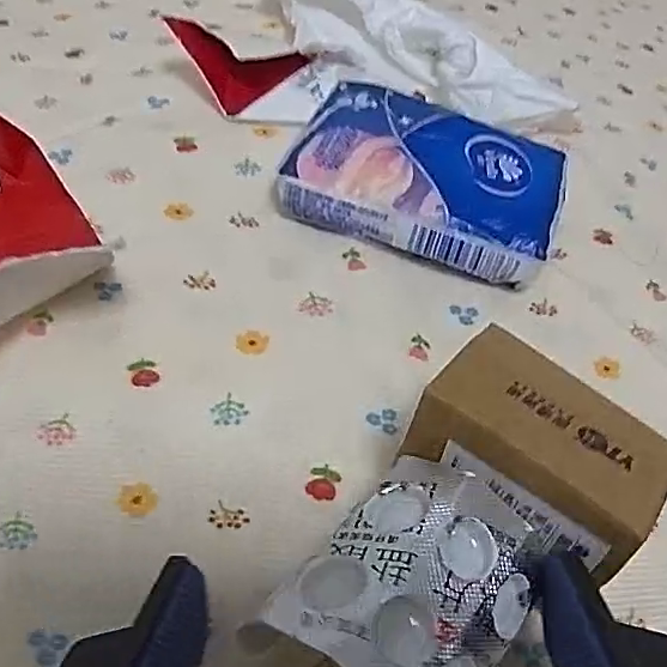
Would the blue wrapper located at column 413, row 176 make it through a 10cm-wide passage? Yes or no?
Yes.
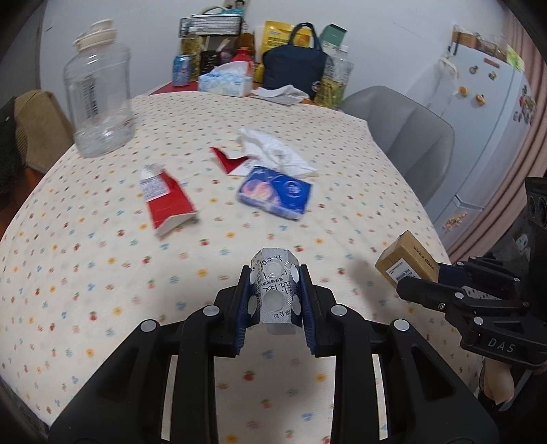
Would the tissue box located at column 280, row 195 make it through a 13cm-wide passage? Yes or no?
Yes.
